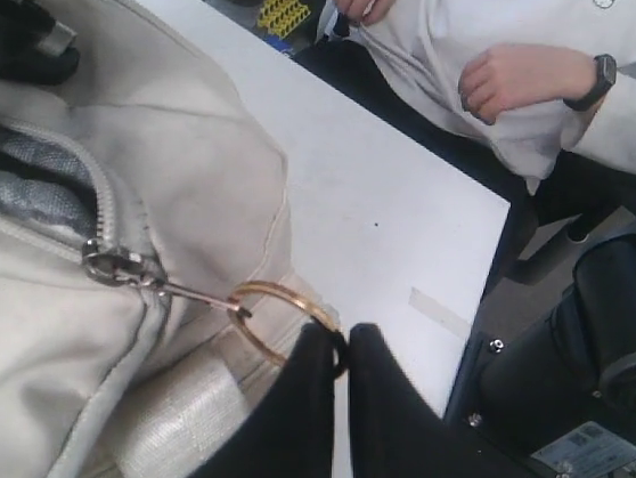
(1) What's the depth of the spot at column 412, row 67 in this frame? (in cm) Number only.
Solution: 71.5
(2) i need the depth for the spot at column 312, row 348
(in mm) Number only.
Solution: 104
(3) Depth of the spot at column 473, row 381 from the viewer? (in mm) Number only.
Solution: 404
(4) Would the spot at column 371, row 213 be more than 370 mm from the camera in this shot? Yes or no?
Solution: yes
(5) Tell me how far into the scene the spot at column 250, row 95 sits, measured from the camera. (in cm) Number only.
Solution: 56.8
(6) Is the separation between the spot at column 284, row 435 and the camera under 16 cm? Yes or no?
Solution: yes
